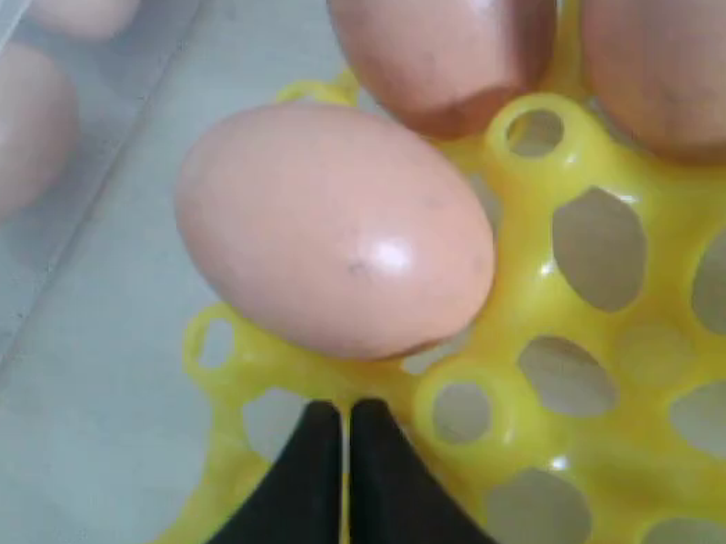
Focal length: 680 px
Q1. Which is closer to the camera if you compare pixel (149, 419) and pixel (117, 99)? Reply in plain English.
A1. Pixel (149, 419) is closer.

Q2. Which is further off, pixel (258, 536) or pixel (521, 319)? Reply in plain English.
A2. Pixel (521, 319), I'd say.

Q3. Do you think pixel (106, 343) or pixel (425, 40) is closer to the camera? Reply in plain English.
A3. That would be pixel (425, 40).

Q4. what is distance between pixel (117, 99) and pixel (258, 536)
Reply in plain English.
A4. Looks like 6.4 inches.

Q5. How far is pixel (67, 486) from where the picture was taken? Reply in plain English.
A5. About 7.0 inches.

